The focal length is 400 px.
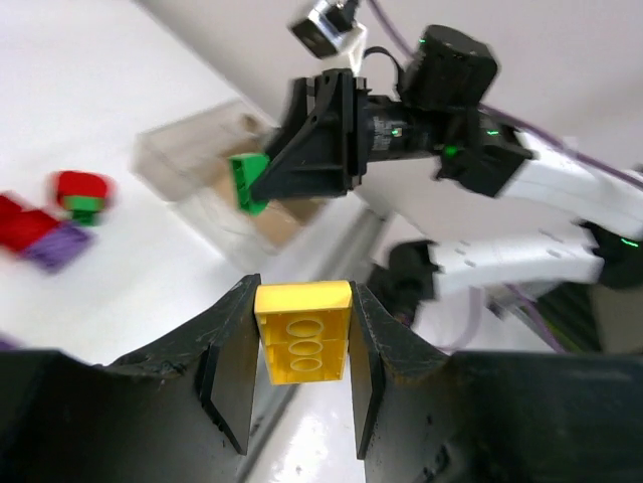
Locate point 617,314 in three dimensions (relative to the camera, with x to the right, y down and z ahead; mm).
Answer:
(2453, 574, 3234)

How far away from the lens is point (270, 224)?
0.61 meters

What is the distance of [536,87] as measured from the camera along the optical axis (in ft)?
2.09

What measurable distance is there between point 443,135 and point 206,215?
346mm

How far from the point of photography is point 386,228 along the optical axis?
789 millimetres

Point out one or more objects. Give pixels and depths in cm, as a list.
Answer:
- yellow lego (301, 342): 14.1 cm

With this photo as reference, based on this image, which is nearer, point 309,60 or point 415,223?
point 309,60

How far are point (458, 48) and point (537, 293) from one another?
64.0 centimetres

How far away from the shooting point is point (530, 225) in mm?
757

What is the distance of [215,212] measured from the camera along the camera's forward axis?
57.9cm

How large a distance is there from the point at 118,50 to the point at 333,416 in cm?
68.2

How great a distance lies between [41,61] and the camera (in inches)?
22.27

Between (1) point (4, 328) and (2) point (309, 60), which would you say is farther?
(2) point (309, 60)

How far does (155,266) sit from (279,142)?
0.792 ft

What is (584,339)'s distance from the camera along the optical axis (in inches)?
118.54

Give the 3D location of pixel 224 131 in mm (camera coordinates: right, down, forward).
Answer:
(-173, -203, 703)

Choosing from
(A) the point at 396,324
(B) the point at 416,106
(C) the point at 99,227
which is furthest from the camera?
(C) the point at 99,227

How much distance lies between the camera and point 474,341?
2.433 feet
